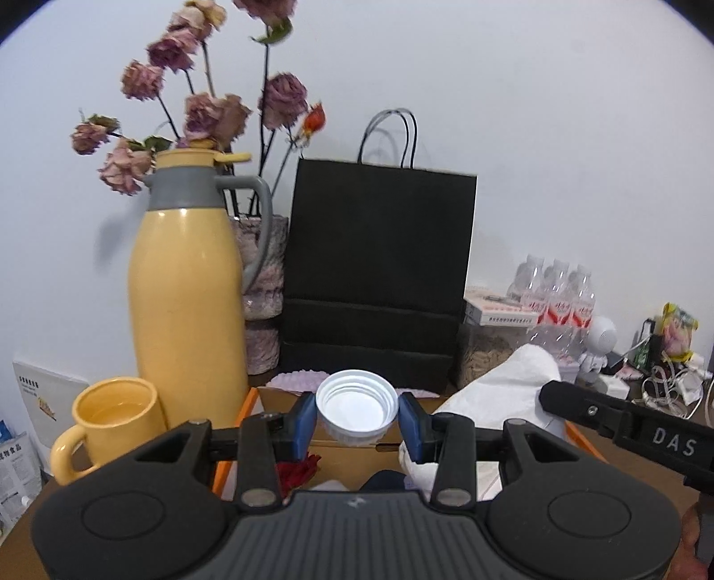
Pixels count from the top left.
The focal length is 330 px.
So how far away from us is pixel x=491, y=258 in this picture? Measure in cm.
Maybe 55.1 cm.
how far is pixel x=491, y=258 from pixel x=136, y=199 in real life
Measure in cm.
My estimate is 68.1 cm.
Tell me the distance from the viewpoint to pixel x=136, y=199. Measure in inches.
Approximately 19.9 in.
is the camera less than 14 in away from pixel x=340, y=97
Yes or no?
no
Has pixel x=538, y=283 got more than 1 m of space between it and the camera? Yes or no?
no
